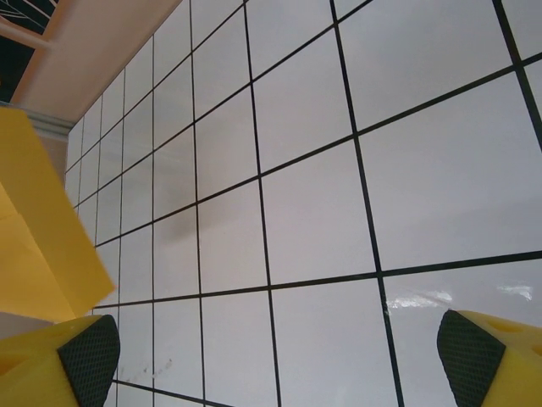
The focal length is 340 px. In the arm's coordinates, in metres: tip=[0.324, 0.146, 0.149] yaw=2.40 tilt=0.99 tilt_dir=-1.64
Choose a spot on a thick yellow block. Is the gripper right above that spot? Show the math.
Thick yellow block: at (53, 275)
Where the gripper would land: (443, 307)
Offset right in the picture: about -0.212 m
Offset up in the picture: about 0.024 m
Picture right, in the arm's axes = (cos(yaw), sin(yaw)) = (cos(2.40), sin(2.40)) = (-0.737, 0.675)
Picture up, in the arm's axes = (-sin(yaw), cos(yaw)) = (-0.675, -0.737)
Move = offset right * picture right + offset up * picture up = -0.212 * (-0.737, 0.675) + 0.024 * (-0.675, -0.737) = (0.140, -0.161) m
Goal = tip + move = (0.324, 0.146) + (0.140, -0.161) = (0.464, -0.015) m
Distance to move = sqrt(0.140^2 + (-0.161)^2) = 0.213 m
Lined up (within 0.02 m)? 0.213 >= 0.02, so no
